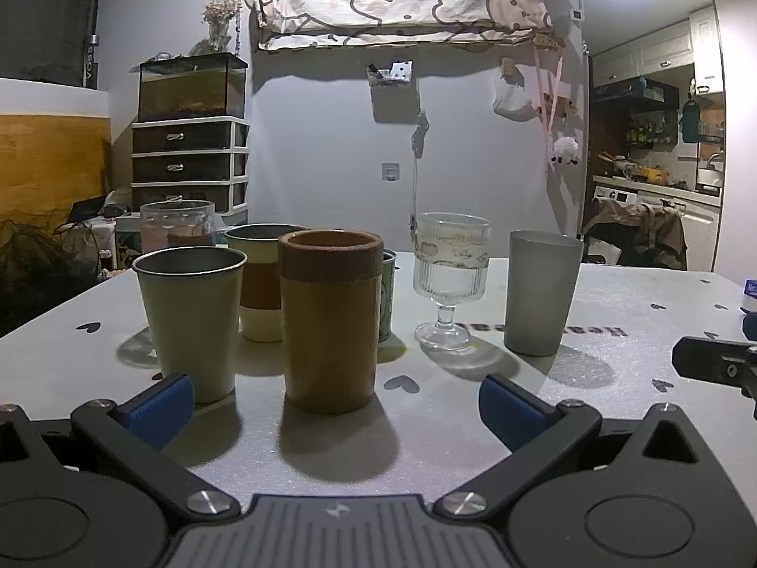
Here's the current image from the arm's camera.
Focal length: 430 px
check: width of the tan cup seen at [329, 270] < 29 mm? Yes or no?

no

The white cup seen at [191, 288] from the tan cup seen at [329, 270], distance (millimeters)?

about 89 mm

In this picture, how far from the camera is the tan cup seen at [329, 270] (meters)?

about 0.265 m

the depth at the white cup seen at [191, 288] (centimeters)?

about 26.5 cm

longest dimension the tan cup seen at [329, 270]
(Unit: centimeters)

about 13.2 cm

